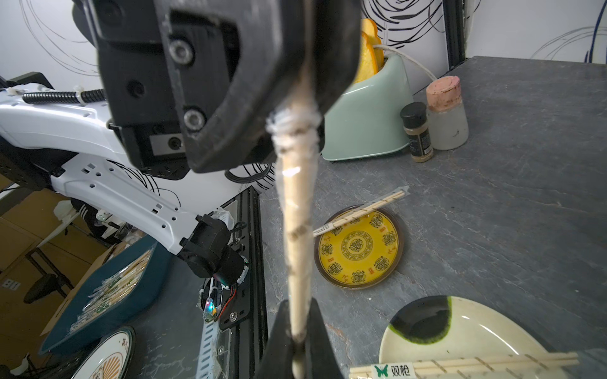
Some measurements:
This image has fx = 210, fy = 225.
Question: Say how far the yellow plate at <358, 249> is from the pale plate at <475, 325>. I need it in cm.
Answer: 16.4 cm

Question: Range to the spot at <453, 366>? I need it in cm.
Answer: 21.1 cm

Question: How far does the pale plate at <475, 325> lie from the point of view of this shot? I need it in cm.
Answer: 22.5 cm

Question: Does the yellow plate at <358, 249> sit beyond the 70 cm mark from the camera?
Answer: no

Question: distance camera the spot at <126, 59>
I need it in cm.
Answer: 8.8 cm

Question: what is distance of the spot at <216, 252> to the camera
I need it in cm.
Answer: 38.6 cm

Question: Who's closer to the camera, the spot at <452, 327> or the spot at <122, 95>?
Answer: the spot at <122, 95>

Question: From this vantage point, how far off is the spot at <413, 107>? I need it in cm.
Answer: 37.1 cm

